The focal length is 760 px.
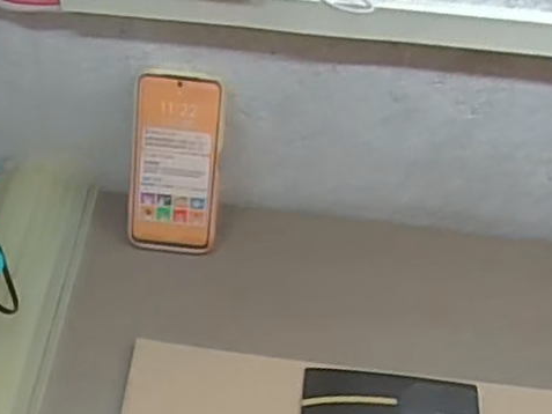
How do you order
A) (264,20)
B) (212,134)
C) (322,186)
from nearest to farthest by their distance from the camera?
(264,20)
(212,134)
(322,186)

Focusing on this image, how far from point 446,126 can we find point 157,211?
0.27 meters

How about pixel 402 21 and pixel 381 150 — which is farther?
pixel 381 150

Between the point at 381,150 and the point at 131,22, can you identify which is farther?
the point at 381,150

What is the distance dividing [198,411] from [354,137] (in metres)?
0.28

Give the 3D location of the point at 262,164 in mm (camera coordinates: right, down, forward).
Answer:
(-13, -40, 717)

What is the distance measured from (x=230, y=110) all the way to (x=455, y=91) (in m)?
0.19

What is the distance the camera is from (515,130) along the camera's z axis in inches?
26.39

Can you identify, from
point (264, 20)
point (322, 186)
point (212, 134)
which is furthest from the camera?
point (322, 186)

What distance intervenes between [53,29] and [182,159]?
15.4 cm

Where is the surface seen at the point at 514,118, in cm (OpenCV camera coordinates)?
(20.4, -7.6, 66.2)

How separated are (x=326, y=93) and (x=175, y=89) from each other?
130 millimetres

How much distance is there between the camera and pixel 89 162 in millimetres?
728

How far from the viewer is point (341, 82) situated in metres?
0.65

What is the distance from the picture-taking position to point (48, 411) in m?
0.59

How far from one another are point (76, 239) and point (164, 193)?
0.10 m

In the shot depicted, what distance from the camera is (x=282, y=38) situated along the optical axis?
616mm

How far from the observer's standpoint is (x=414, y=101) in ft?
2.17

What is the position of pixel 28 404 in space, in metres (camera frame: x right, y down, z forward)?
(-0.195, 0.156, 0.591)

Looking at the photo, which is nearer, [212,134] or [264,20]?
[264,20]

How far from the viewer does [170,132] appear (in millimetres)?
664

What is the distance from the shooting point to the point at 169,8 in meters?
0.59

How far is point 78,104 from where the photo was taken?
68.3cm
